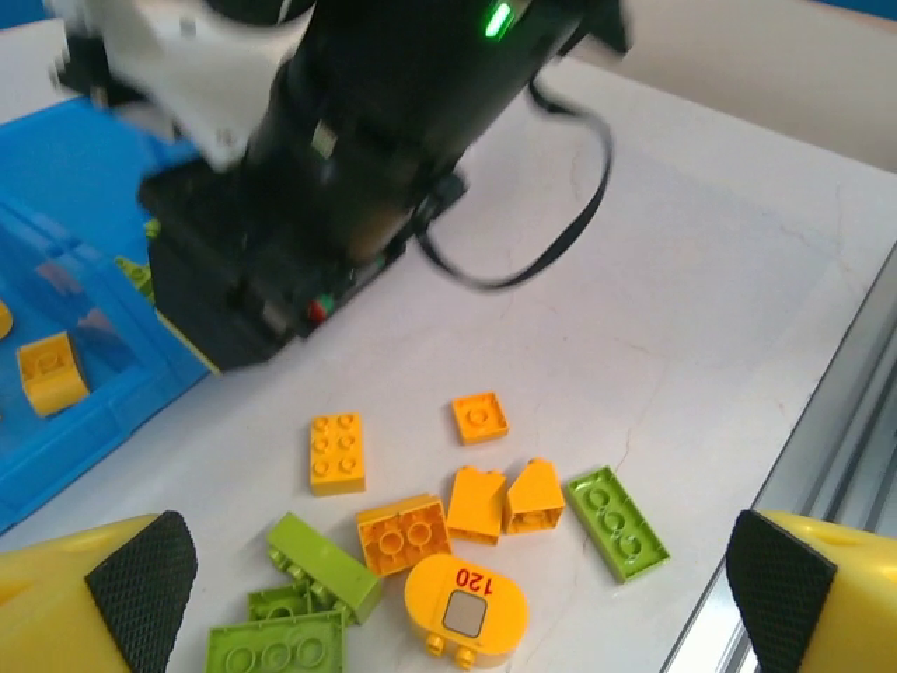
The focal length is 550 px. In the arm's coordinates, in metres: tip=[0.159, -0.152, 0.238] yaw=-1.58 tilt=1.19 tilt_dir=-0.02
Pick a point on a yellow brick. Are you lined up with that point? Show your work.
Yellow brick: pixel (338, 442)
Going straight down, the gripper lands: below the picture
Gap right in the picture ≈ -0.067 m
Gap up in the picture ≈ 0.146 m
Picture right, in the arm's axes = (cos(yaw), sin(yaw)) = (cos(-1.58), sin(-1.58)) = (-0.009, -1.000)
Picture up, in the arm's axes = (-sin(yaw), cos(yaw)) = (1.000, -0.009)
Move = gap right × picture right + gap up × picture up = -0.067 × (-0.009, -1.000) + 0.146 × (1.000, -0.009) = (0.147, 0.066) m
Goal = tip + move = (0.159, -0.152) + (0.147, 0.066) = (0.306, -0.086) m
Length of the move = √(0.147² + 0.066²) = 0.161 m
Lined up (within 0.02 m)? 0.161 ≥ 0.02, so no
